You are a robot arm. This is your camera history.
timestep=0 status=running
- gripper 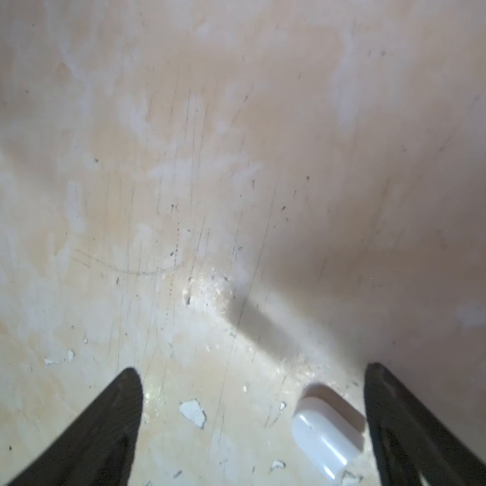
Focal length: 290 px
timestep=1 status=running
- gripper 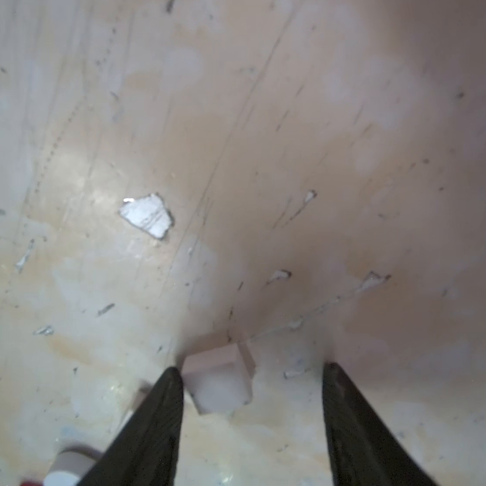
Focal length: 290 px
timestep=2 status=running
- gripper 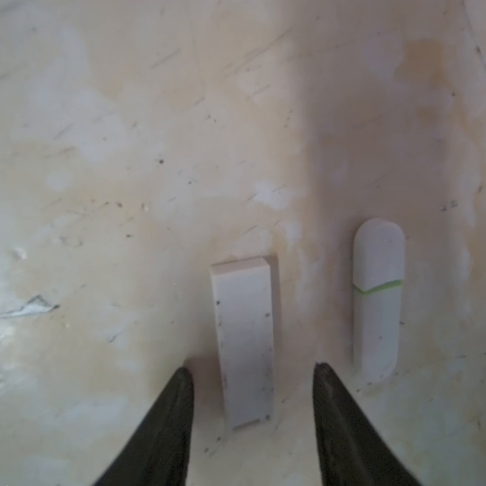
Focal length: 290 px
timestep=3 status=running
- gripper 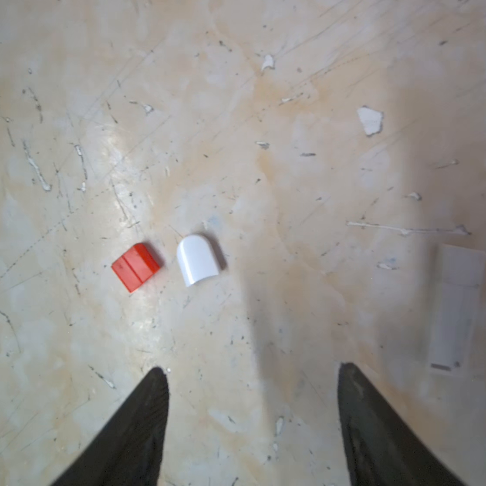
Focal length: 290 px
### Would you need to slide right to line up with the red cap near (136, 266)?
no

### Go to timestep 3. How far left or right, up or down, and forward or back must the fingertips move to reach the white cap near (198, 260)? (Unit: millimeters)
The white cap near (198, 260) is 26 millimeters to the left, 9 millimeters up and 52 millimeters forward.

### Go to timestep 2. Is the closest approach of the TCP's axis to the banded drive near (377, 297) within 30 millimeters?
no

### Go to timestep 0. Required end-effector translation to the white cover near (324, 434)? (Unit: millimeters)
About 25 millimeters to the right, 21 millimeters down and 3 millimeters back.

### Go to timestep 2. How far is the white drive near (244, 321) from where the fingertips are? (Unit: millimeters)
About 20 millimeters from the white drive near (244, 321).

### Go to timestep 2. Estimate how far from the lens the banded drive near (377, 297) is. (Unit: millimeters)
Its depth is about 104 millimeters.

